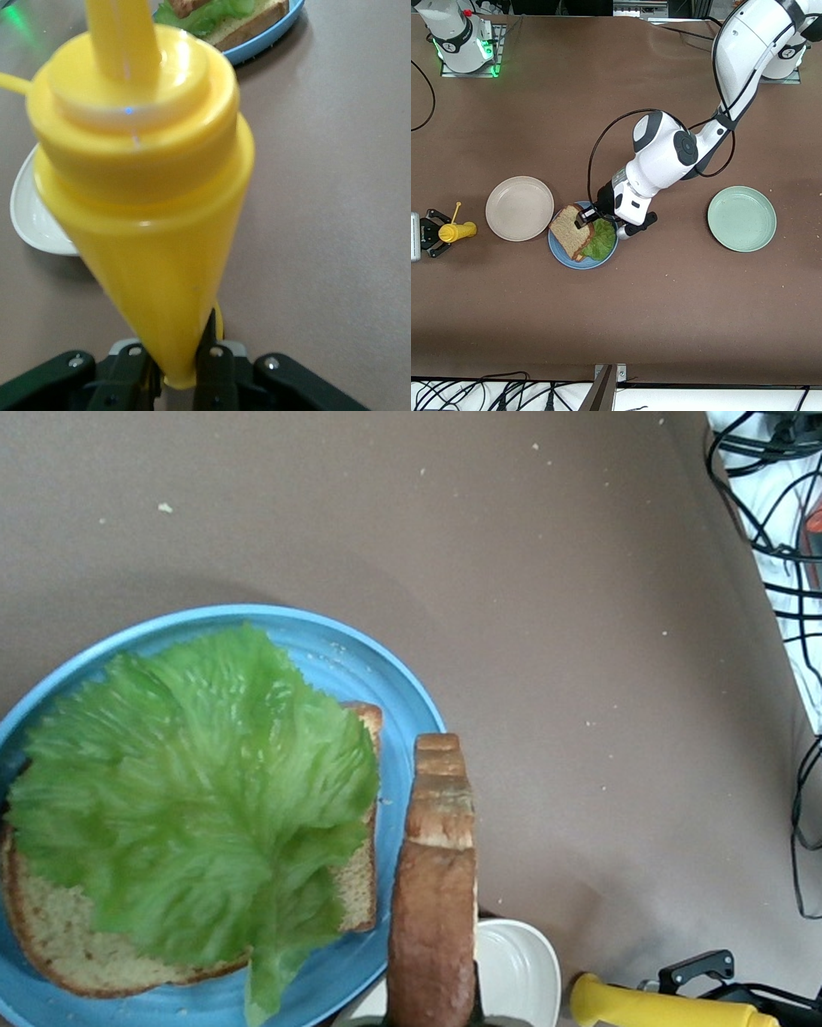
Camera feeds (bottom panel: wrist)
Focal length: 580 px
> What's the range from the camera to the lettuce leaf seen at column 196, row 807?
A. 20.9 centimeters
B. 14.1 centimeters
A.
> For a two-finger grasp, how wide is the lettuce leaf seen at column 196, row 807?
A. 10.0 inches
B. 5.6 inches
B.
